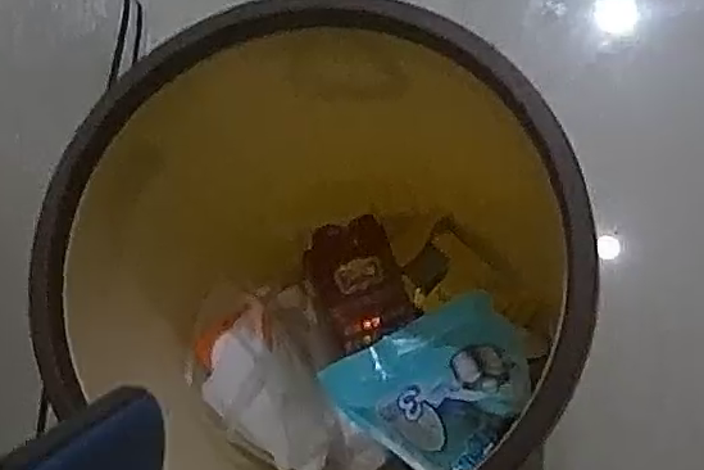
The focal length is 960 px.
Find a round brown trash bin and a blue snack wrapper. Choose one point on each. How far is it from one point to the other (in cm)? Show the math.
Round brown trash bin: pixel (284, 118), depth ≈ 48.8 cm
Blue snack wrapper: pixel (434, 391), depth ≈ 49.0 cm
Difference in the image plane ≈ 16.2 cm
Depth difference = 49.0 - 48.8 = 0.2 cm
Distance = sqrt(difference in the image plane^2 + depth difference^2) = sqrt(16.2^2 + 0.2^2) = 16.2 cm
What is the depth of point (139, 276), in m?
0.46
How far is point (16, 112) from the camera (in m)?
0.54
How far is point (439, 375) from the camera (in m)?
0.50
